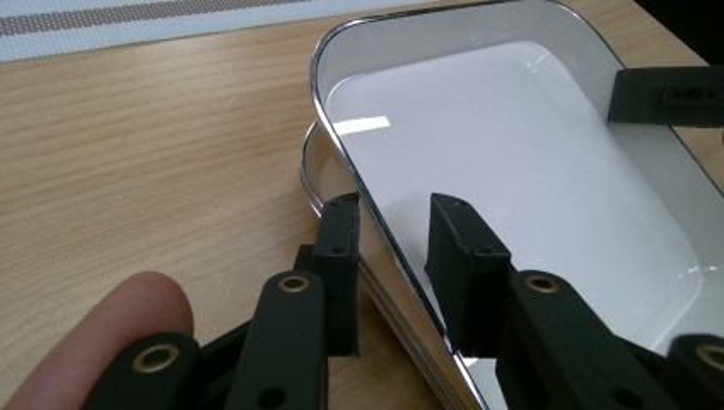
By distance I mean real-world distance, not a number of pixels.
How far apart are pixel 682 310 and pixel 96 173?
0.809 feet

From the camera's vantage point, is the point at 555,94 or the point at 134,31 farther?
the point at 555,94

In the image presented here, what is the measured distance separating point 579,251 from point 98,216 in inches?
7.46

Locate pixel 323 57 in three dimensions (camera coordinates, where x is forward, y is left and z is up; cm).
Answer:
(12.7, 1.3, 5.1)

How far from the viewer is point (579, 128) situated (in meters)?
0.184

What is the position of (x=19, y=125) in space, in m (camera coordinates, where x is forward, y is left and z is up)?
(0.132, 0.122, 0.028)

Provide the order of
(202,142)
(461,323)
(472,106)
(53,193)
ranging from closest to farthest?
(461,323) < (53,193) < (202,142) < (472,106)

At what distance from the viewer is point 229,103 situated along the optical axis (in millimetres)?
160

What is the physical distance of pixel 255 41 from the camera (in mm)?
184

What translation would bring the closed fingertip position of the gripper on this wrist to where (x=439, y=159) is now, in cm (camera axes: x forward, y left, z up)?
(4.7, -2.3, 2.6)

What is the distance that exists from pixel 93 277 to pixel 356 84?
0.393ft

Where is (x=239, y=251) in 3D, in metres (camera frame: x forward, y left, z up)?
(0.130, 0.042, -0.017)

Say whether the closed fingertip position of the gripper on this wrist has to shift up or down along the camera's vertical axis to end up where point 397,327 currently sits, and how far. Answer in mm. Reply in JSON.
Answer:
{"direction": "down", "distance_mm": 28}

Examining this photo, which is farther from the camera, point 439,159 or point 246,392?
point 439,159

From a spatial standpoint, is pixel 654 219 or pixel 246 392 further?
pixel 654 219

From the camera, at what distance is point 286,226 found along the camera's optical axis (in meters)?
0.139

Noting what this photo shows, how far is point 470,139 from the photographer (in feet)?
0.548

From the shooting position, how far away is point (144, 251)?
122 millimetres

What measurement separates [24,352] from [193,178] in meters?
0.070

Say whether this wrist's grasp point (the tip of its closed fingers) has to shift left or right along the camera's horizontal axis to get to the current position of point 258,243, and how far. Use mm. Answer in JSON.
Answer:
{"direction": "left", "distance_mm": 47}

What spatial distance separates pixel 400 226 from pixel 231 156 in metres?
0.073

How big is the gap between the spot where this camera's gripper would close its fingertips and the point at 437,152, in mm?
61

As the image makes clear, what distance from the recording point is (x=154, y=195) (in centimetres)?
13.2

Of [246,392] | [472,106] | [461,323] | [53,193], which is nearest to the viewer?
[246,392]

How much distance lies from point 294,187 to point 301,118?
36 mm

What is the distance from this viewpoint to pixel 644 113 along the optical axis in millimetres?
162

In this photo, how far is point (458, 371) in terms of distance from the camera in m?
0.082
